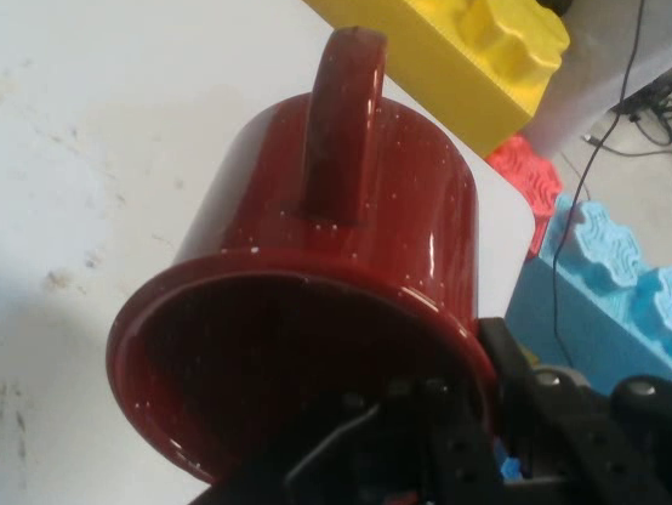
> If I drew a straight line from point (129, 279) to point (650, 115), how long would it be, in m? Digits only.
2.113
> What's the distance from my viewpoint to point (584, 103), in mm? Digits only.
985
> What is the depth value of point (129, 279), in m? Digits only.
0.387
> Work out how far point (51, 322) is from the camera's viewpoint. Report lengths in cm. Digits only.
35.7
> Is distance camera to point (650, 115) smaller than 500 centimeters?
Yes
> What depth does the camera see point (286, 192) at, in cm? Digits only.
16.0
